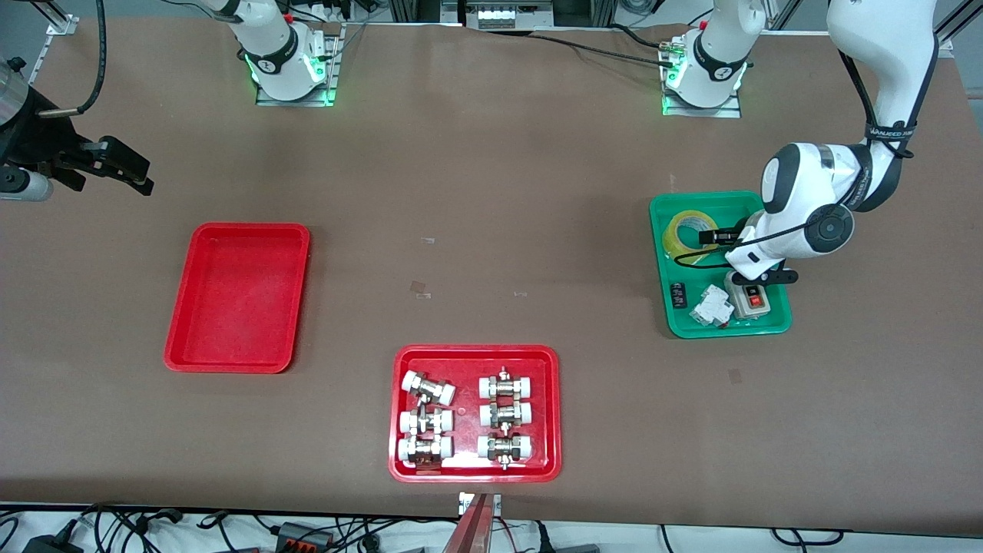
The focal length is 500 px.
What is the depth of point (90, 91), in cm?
128.4
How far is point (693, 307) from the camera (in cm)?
106.7
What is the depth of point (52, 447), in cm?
100.0
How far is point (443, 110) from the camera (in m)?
1.251
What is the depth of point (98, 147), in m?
0.567
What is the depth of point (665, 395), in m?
1.032
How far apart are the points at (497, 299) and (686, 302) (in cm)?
40.8
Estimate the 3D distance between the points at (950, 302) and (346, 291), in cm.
132.4
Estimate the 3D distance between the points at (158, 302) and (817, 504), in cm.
142.0
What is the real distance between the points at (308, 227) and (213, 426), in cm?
46.0
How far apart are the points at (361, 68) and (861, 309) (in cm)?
131.8
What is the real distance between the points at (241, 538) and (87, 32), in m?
1.360
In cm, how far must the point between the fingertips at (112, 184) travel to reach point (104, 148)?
12.0
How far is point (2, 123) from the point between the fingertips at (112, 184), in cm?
18.7
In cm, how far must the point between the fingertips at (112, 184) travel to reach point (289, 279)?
46.1
